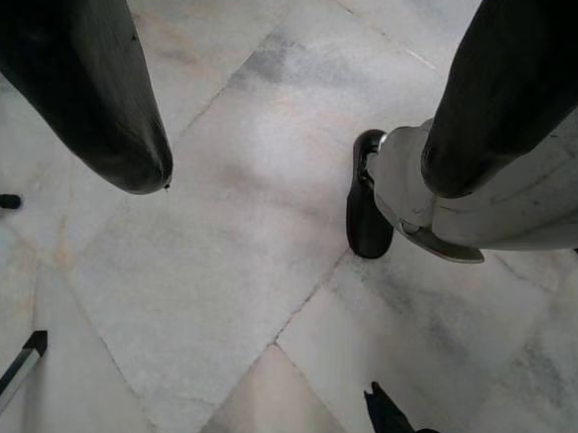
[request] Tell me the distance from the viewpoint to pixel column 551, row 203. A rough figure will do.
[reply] 13 cm
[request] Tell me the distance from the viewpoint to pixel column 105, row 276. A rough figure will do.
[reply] 60 cm
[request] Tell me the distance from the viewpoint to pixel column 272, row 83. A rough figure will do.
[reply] 61 cm
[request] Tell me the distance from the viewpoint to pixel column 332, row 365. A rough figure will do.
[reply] 56 cm
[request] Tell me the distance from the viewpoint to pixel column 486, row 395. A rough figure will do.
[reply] 55 cm
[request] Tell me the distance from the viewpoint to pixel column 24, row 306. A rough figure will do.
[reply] 60 cm
